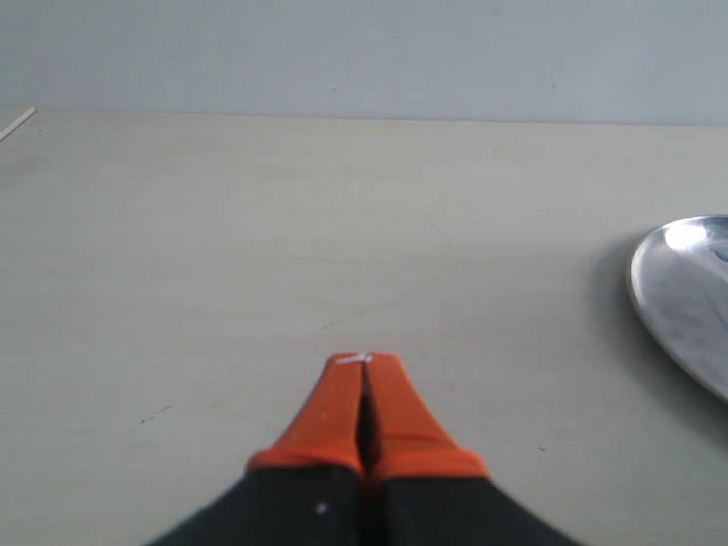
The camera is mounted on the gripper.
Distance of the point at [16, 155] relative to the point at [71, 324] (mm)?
290 mm

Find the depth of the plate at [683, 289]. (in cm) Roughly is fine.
41 cm

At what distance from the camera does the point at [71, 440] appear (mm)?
302 mm

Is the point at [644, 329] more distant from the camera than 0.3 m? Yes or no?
Yes

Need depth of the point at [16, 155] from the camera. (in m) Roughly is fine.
0.57 m

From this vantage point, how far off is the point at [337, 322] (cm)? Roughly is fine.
38 cm

